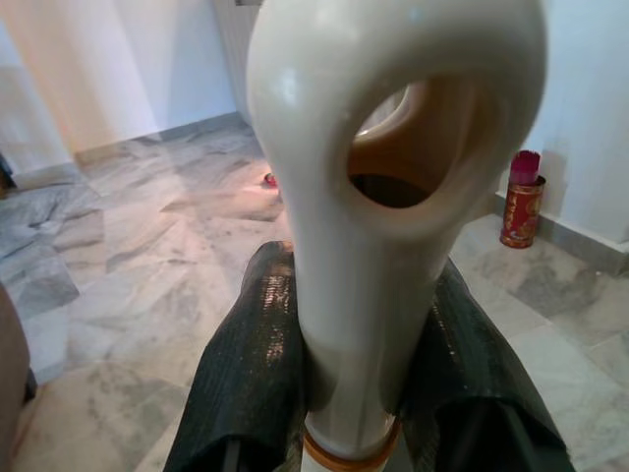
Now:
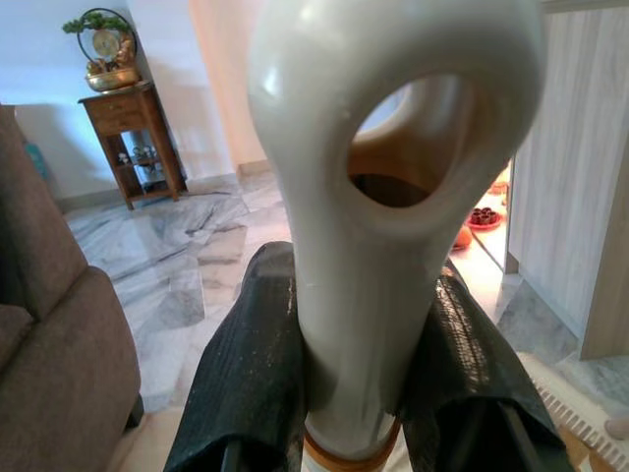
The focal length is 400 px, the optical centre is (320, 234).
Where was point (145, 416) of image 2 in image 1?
[40, 387]
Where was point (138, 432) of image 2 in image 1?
[36, 401]
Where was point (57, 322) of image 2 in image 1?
out of view
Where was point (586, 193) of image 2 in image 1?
hidden
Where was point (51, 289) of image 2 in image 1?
out of view
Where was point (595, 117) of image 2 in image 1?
hidden
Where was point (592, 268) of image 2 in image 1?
hidden
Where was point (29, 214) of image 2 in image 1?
out of view
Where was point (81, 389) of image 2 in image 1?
out of view
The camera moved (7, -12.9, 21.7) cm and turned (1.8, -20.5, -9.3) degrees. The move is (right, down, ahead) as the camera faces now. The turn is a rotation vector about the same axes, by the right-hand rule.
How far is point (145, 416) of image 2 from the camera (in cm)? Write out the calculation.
In image 1: (40, 387)
Lens distortion: small
With the camera's turn undone = (40, 387) rotated by (-1.8, 20.5, 9.3) degrees = (197, 346)
Shift in y = 346 - 416 = -70 px
Pixels from centre = 346 - 234 = 112 px
Depth = (focal length * move down - pixels from centre * move ahead) / shift = (400 * (-12.9) - 112 * 21.7) / (-70) = (-5160 - 2430.4) / (-70) = -7590.4 / (-70) = 108.4 cm
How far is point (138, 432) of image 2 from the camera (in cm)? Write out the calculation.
In image 1: (36, 401)
Lens distortion: small
With the camera's turn undone = (36, 401) rotated by (-1.8, 20.5, 9.3) degrees = (192, 356)
Shift in y = 356 - 432 = -76 px
Pixels from centre = 356 - 234 = 122 px
Depth = (focal length * move down - pixels from centre * move ahead) / shift = (400 * (-12.9) - 122 * 21.7) / (-76) = (-5160 - 2647.4) / (-76) = -7807.4 / (-76) = 102.7 cm
